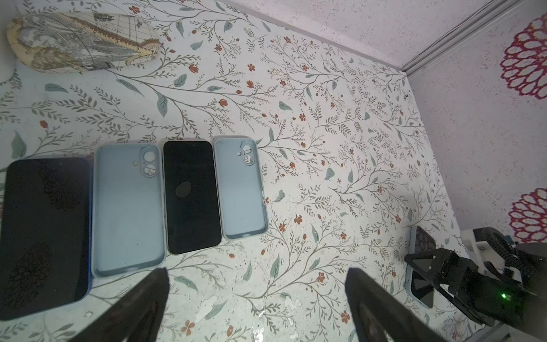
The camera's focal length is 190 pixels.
From the hand's current position, the dark phone at column 192, row 210 is to the left.
The approach depth from the fingertips to the dark phone at column 192, row 210 is about 15.2 centimetres.
Measured from the fingertips, the phone case at column 128, row 230 is 21.0 centimetres away.
